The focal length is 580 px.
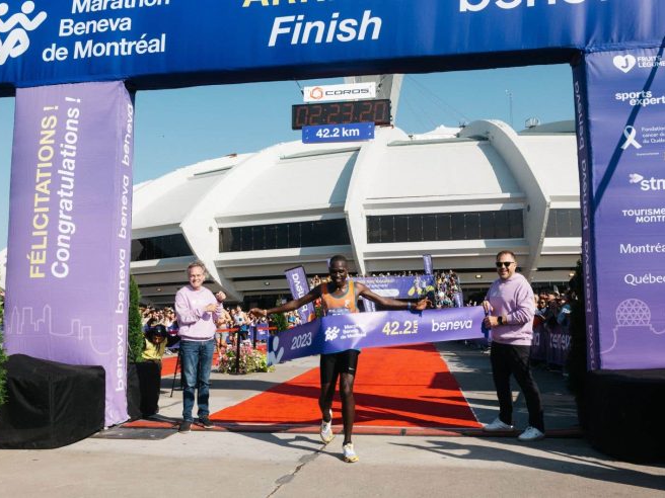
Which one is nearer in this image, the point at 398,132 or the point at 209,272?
the point at 209,272

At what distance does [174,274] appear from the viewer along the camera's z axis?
172 ft

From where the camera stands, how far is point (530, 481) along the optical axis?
4.51 meters

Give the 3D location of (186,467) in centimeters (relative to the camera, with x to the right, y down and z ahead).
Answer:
(-127, 190, 505)

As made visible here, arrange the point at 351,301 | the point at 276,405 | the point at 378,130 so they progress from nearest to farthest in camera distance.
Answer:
the point at 351,301, the point at 276,405, the point at 378,130

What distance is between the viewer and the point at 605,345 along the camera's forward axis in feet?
19.9

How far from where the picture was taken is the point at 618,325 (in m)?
6.07

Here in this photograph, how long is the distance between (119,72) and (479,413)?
6472 mm

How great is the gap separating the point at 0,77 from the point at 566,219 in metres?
42.1

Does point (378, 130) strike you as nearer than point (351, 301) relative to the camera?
No

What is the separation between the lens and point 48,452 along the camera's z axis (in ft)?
18.6

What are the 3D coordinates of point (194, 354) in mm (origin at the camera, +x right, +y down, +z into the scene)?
(-1656, 1267, 6940)

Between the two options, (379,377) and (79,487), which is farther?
(379,377)

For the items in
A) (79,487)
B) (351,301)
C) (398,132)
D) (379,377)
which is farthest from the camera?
(398,132)

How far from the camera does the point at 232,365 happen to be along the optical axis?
14.3 metres

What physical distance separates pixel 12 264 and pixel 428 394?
6.49 metres

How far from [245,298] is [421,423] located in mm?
47954

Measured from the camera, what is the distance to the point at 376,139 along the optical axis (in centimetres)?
5339

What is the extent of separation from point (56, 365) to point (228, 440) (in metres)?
2.13

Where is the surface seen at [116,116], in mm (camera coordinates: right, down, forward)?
(-2735, -1671, 7319)

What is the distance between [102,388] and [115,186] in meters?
2.43

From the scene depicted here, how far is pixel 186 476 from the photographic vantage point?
4738 mm

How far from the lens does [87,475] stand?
480 centimetres
